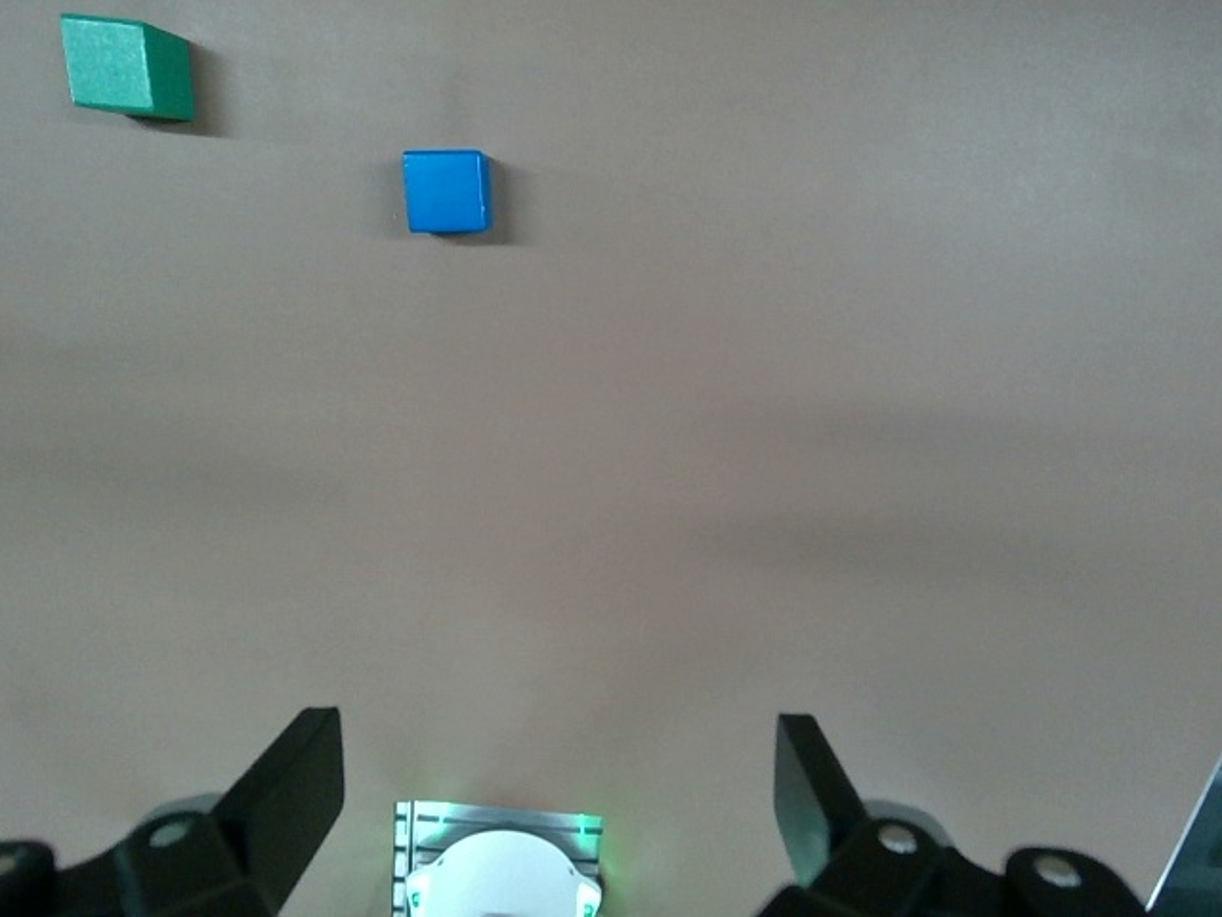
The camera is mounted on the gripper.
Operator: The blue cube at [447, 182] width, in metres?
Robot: 0.053 metres
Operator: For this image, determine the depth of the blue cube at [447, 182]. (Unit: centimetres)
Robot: 46.6 centimetres
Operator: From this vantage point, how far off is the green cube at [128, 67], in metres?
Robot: 0.440 metres
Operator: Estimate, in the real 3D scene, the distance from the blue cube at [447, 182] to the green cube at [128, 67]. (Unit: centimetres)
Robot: 19.8 centimetres
